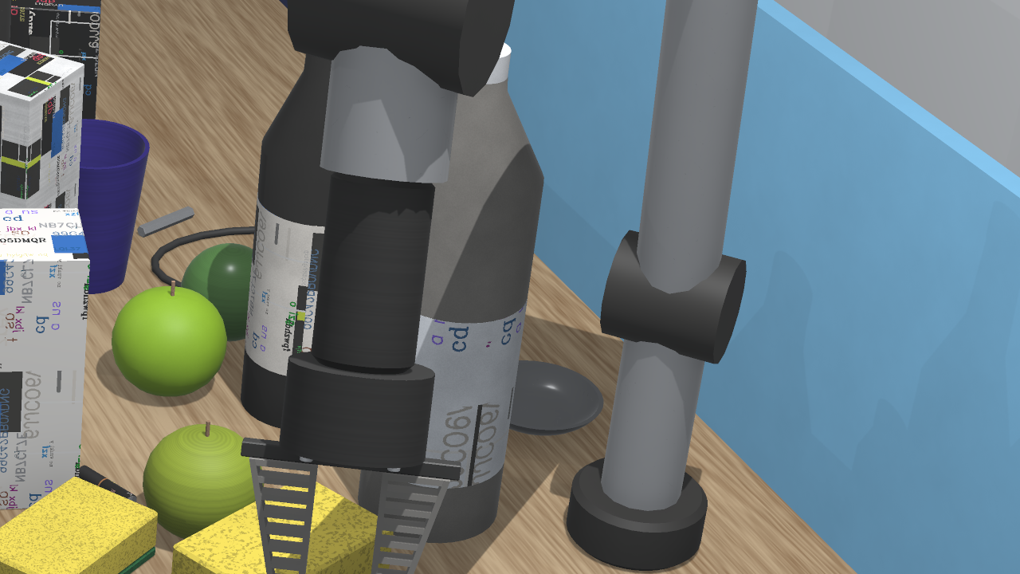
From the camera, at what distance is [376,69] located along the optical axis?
974 mm

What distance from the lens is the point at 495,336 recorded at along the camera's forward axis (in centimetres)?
151.7

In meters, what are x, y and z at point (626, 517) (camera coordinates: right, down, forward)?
(0.071, 0.140, 1.563)

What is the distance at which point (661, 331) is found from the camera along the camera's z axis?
4.946 ft

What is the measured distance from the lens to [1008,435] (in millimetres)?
1758

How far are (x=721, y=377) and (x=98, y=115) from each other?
542 millimetres

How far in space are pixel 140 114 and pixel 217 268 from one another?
1.228 feet

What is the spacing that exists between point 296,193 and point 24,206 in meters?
0.186

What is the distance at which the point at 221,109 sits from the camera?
6.855ft

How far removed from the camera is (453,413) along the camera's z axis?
5.029 feet

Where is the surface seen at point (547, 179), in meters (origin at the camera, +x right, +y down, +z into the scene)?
(0.033, -0.096, 2.300)

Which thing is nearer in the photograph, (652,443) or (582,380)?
(652,443)

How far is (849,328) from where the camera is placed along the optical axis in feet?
6.266

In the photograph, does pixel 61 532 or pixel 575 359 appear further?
pixel 575 359

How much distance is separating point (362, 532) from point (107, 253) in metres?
0.374

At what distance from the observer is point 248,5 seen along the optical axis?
2287 mm

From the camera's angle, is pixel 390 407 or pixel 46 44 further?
pixel 46 44

